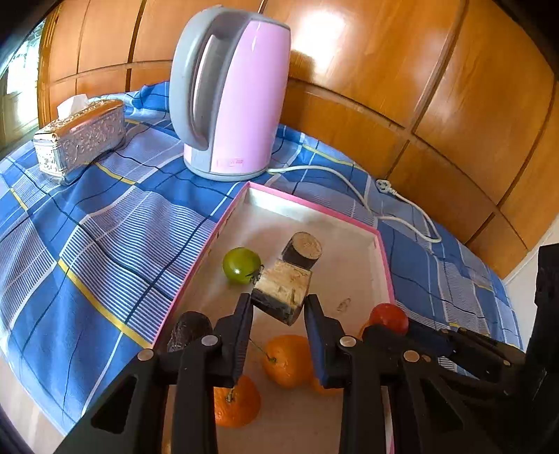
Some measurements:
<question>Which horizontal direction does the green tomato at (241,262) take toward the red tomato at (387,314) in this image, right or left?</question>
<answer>right</answer>
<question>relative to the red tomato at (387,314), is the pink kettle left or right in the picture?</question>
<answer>left</answer>
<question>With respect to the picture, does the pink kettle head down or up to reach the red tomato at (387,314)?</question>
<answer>down</answer>
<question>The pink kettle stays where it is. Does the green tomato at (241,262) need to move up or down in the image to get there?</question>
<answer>up</answer>
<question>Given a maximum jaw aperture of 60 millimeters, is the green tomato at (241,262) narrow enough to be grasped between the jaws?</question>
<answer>Yes.</answer>
